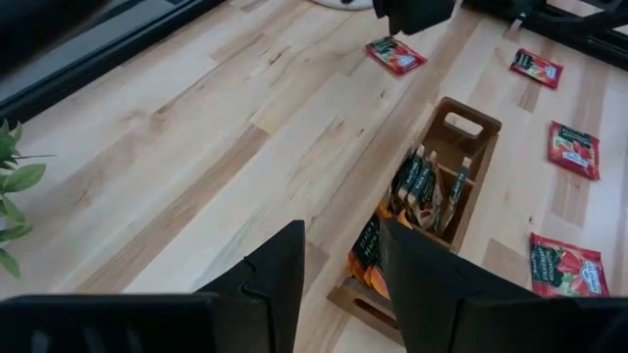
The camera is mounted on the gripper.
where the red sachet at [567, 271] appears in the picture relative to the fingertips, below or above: Below
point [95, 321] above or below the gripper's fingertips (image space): Below
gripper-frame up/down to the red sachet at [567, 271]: 14.1 cm down
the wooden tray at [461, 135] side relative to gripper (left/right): Right
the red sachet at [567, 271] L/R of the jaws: Right
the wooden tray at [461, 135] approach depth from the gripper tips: 26.7 cm
